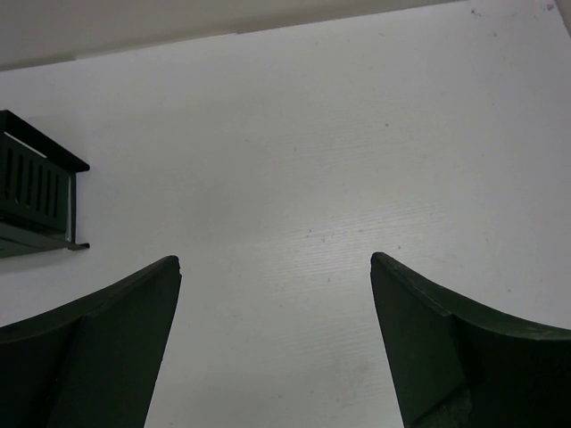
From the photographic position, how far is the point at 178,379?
36.9 centimetres

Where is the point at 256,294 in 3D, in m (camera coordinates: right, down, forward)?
(-0.034, 0.086, 0.388)

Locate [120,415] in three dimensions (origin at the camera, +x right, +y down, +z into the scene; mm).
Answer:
(-46, 55, 95)

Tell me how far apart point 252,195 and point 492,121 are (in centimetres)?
31.1

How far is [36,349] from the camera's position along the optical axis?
0.064 m

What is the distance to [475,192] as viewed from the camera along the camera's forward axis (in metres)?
0.409

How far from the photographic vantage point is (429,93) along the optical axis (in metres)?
0.446

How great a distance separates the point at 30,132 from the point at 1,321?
219 millimetres

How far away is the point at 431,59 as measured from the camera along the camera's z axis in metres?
0.459

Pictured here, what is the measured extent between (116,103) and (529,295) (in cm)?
54.6

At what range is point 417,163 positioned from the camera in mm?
421

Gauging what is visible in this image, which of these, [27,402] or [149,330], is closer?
[27,402]

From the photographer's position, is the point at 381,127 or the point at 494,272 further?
the point at 381,127

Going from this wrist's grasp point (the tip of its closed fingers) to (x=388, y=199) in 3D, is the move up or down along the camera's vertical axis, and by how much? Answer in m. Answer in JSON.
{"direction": "up", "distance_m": 0.039}

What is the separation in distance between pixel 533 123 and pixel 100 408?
51.6cm

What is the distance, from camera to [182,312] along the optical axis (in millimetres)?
387

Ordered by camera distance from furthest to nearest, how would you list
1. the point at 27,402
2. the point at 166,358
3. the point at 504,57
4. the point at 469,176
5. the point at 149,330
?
1. the point at 504,57
2. the point at 469,176
3. the point at 166,358
4. the point at 149,330
5. the point at 27,402

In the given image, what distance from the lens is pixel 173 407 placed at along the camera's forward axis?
36.2cm

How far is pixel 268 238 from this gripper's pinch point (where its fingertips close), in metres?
0.256

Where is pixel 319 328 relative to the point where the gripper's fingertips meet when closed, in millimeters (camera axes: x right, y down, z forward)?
(40, 101, 227)

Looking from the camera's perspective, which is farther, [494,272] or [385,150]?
[385,150]

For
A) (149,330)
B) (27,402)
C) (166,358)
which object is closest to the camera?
(27,402)

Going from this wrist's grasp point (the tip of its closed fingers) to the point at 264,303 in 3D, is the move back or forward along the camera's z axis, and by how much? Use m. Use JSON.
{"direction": "forward", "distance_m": 0.236}

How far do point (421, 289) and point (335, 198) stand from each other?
0.317 meters

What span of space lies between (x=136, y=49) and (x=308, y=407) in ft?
1.638

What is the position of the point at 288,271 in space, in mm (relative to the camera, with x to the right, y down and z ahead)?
(1, 61, 394)

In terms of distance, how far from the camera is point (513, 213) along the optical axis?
1.313ft
